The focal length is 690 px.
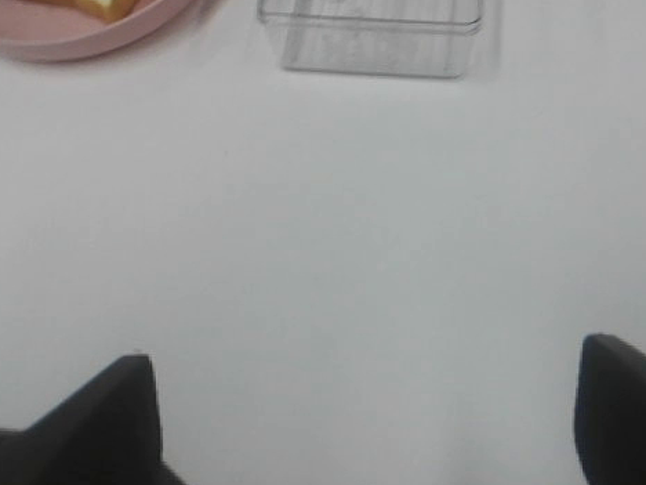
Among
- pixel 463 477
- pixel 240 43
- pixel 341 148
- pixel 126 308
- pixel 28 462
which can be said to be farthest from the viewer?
pixel 240 43

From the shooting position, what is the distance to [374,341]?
35.1cm

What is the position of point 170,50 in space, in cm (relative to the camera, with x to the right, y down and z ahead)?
(-10.1, -12.7, 45.9)

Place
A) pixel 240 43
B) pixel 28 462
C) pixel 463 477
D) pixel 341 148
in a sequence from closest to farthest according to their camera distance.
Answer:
pixel 28 462 < pixel 463 477 < pixel 341 148 < pixel 240 43

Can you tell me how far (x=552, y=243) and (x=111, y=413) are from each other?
30.6 centimetres

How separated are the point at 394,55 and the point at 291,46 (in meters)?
0.06

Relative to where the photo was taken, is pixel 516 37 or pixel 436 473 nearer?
pixel 436 473

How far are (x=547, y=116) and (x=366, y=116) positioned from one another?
0.11 metres

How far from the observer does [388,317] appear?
35.7cm

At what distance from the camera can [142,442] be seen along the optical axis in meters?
0.11

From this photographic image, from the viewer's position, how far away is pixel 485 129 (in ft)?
1.33

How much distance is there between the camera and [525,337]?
34.4cm

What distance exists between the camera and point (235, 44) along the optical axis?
17.97 inches

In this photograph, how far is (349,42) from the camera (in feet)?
1.34

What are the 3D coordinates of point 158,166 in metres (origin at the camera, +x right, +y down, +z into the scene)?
(-0.098, -0.046, 0.416)

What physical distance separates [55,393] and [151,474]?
264mm

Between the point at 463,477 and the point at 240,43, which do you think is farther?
the point at 240,43

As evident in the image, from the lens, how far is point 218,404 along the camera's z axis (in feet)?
1.13

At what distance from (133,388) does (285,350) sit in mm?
248

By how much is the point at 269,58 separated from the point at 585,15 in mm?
208

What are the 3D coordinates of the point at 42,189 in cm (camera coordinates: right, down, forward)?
(-16.5, -3.1, 41.7)

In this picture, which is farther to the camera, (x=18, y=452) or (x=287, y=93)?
(x=287, y=93)

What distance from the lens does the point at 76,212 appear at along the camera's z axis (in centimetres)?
40.7
